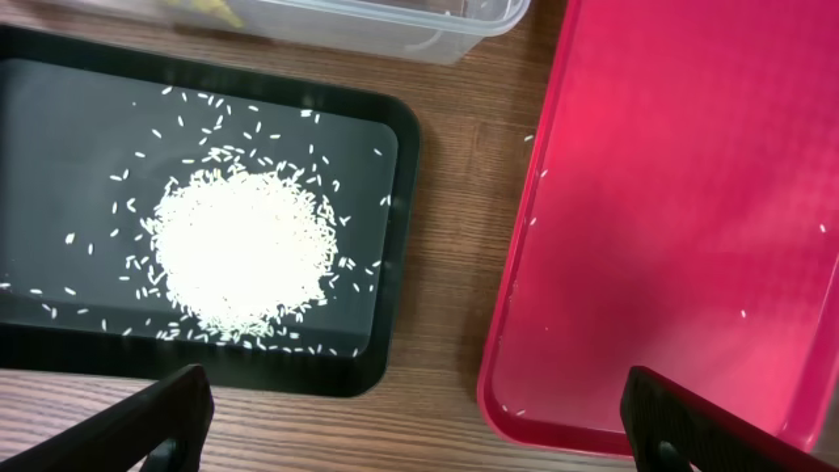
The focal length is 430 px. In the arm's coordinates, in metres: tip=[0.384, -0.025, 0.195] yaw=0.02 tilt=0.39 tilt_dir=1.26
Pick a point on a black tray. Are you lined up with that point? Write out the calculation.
Black tray: pixel (85, 105)
Where the gripper would land: (380, 259)
Error right in the picture ≈ -0.182 m
Error up in the picture ≈ 0.099 m
Picture right, in the arm's axes = (cos(yaw), sin(yaw)) = (cos(0.02), sin(0.02)) = (1.000, 0.020)
Picture up, in the arm's axes = (-sin(yaw), cos(yaw)) = (-0.020, 1.000)
Move = error right × picture right + error up × picture up = -0.182 × (1.000, 0.020) + 0.099 × (-0.020, 1.000) = (-0.184, 0.095) m
Target = tip + move = (0.384, -0.025) + (-0.184, 0.095) = (0.200, 0.070) m
Length of the move = √((-0.184)² + 0.095²) = 0.207 m
Lined up (within 0.02 m)? 0.207 ≥ 0.02, so no
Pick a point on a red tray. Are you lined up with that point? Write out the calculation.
Red tray: pixel (674, 247)
Where the gripper would land: (380, 259)
Error right in the picture ≈ 0.226 m
Error up in the picture ≈ 0.006 m
Picture right, in the arm's axes = (cos(yaw), sin(yaw)) = (cos(0.02), sin(0.02)) = (1.000, 0.020)
Picture up, in the arm's axes = (-sin(yaw), cos(yaw)) = (-0.020, 1.000)
Move = error right × picture right + error up × picture up = 0.226 × (1.000, 0.020) + 0.006 × (-0.020, 1.000) = (0.226, 0.011) m
Target = tip + move = (0.384, -0.025) + (0.226, 0.011) = (0.610, -0.014) m
Length of the move = √(0.226² + 0.011²) = 0.226 m
Lined up (within 0.02 m)? 0.226 ≥ 0.02, so no
